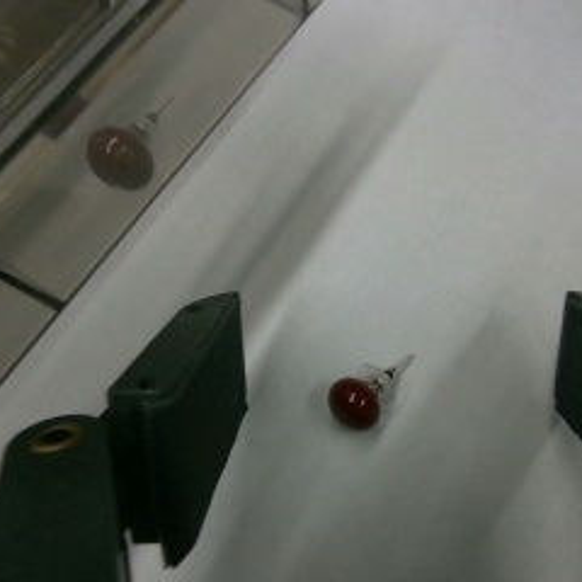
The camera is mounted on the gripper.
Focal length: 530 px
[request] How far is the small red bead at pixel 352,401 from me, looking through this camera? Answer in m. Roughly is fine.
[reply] The small red bead at pixel 352,401 sits about 0.10 m away.
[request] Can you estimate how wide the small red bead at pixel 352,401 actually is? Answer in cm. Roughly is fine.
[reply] About 1 cm.
